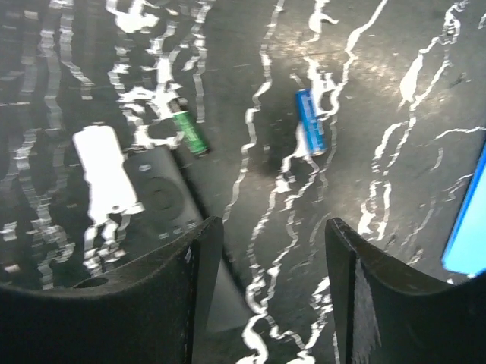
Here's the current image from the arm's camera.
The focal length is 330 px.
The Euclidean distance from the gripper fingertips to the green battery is 4.5in.
